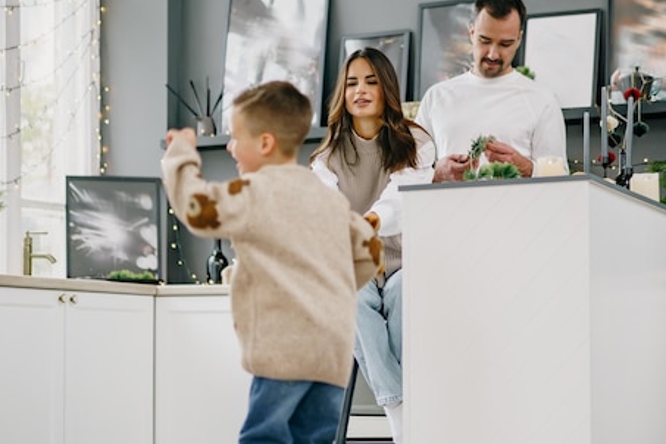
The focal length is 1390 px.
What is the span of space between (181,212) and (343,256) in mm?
381

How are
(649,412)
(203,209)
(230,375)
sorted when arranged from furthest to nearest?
(230,375) → (649,412) → (203,209)

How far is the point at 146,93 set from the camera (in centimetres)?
655

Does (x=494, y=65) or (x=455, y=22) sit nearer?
(x=494, y=65)

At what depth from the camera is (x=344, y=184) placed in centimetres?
383

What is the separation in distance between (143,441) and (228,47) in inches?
74.4

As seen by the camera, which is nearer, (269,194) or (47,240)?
(269,194)

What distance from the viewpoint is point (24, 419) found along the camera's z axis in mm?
5109

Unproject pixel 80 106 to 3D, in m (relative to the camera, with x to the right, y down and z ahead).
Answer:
(-1.20, -0.55, 6.54)

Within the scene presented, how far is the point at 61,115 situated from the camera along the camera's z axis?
6446 millimetres

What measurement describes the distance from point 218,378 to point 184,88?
1594mm

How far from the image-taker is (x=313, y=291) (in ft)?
9.31

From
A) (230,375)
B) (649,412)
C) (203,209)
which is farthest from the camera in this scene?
(230,375)

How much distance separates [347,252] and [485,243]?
450mm

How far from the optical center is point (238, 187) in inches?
109

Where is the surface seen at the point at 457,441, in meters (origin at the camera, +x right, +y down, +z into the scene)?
(0.29, 0.51, 3.22)

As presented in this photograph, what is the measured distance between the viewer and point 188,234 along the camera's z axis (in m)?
6.53

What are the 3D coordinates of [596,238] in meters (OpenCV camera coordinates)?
(0.60, 0.04, 3.18)

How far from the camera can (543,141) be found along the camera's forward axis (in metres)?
4.06

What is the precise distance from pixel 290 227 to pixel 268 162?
0.55ft

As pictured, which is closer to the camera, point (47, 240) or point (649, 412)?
point (649, 412)

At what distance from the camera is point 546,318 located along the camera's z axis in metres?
3.15

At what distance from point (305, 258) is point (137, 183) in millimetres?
3611
